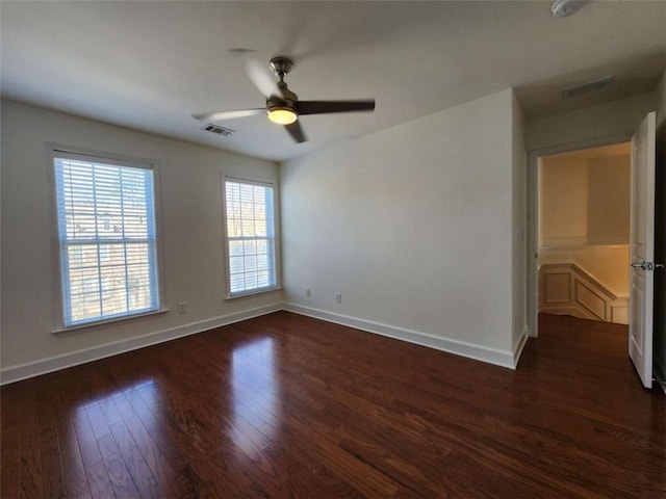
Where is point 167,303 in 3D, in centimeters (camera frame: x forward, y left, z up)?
(347, 206, -66)

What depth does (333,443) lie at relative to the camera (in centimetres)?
169

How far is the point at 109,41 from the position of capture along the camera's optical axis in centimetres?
177

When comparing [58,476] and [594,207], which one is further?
[594,207]

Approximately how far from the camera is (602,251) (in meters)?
4.72

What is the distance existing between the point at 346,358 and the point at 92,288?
2747 mm

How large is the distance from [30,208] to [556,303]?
22.4ft

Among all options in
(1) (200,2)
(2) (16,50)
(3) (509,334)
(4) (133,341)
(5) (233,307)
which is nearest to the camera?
(1) (200,2)

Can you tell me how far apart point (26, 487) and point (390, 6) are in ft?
10.5

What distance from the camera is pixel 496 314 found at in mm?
2613

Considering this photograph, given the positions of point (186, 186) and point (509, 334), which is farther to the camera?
point (186, 186)

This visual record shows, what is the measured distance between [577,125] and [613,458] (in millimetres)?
2958

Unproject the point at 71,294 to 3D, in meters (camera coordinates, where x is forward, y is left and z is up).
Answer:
(2.81, 2.62, -0.45)

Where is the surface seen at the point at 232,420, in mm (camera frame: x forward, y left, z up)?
(1918, 688, -1172)

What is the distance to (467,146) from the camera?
2.71 m

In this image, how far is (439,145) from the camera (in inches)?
114

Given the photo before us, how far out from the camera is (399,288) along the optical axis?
3.33m

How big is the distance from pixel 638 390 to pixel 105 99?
4.98 metres

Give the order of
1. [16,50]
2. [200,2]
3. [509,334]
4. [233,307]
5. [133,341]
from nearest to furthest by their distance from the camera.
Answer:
[200,2]
[16,50]
[509,334]
[133,341]
[233,307]

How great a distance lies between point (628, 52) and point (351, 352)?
327 cm

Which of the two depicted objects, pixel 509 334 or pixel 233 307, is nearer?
pixel 509 334

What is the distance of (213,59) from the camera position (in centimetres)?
197

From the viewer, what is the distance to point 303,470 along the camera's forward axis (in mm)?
1495
